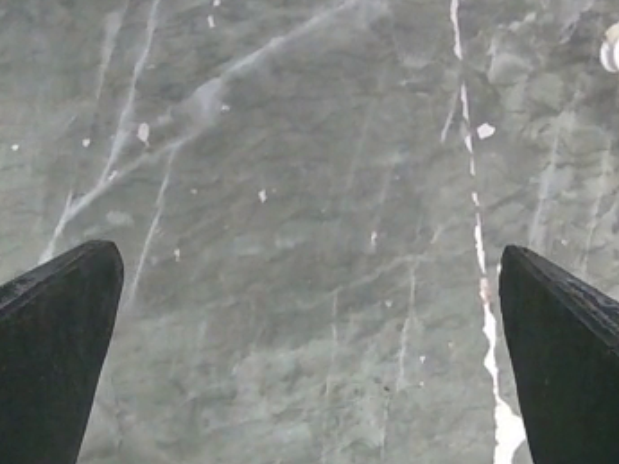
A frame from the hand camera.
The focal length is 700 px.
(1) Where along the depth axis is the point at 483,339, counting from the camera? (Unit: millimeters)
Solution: 285 millimeters
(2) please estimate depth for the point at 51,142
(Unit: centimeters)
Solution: 24.2 centimeters
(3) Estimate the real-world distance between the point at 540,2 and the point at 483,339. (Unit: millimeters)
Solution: 162 millimeters
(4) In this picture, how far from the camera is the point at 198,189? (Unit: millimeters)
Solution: 256 millimeters
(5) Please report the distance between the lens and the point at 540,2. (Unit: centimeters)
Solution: 32.3 centimeters
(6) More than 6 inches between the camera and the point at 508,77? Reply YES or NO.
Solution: YES
